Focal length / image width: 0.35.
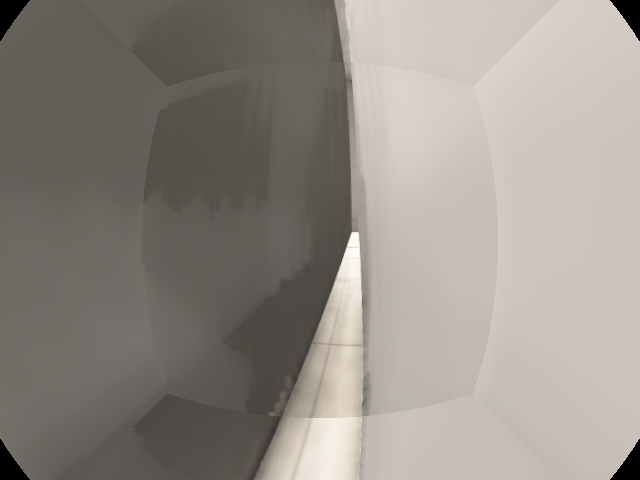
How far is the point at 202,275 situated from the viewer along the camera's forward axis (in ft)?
0.489

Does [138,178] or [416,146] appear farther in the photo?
[138,178]

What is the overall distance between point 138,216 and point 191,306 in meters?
0.072

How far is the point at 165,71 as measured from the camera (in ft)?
0.293

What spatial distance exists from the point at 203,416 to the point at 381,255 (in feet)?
0.660

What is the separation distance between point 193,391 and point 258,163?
23.2cm

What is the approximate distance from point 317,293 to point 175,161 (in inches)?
21.61

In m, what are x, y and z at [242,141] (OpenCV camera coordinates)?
(-0.077, -0.098, 0.202)

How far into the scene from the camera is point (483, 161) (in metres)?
0.028

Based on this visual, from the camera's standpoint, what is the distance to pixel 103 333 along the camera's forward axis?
6.4 centimetres

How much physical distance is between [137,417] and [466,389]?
0.489 ft

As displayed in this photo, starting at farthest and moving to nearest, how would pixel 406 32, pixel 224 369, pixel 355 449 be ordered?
1. pixel 355 449
2. pixel 224 369
3. pixel 406 32

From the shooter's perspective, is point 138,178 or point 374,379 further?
point 374,379

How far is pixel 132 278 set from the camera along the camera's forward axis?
87mm

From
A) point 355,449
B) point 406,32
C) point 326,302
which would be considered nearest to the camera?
point 406,32

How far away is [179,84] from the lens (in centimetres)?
10.5

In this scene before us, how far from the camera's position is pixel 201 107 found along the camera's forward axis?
0.437 ft

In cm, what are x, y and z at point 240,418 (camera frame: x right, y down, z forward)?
(-8.2, 18.4, 17.3)

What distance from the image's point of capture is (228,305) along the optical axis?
0.598ft

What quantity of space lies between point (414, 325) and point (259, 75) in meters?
0.295

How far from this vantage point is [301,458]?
205 millimetres

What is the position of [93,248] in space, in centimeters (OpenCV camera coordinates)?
(-10.0, 0.4, 6.4)
